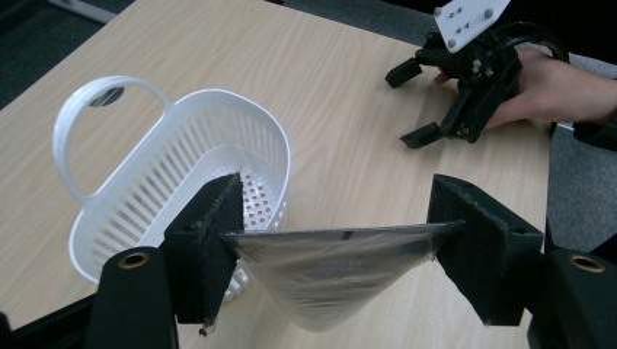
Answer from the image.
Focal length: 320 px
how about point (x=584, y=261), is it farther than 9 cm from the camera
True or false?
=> false
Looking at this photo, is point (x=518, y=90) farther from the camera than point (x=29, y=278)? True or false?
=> true
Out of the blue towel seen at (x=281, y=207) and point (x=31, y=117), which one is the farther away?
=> I don't see any blue towel in this image.
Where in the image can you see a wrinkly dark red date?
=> I can't tell, because I don't see any wrinkly dark red date.
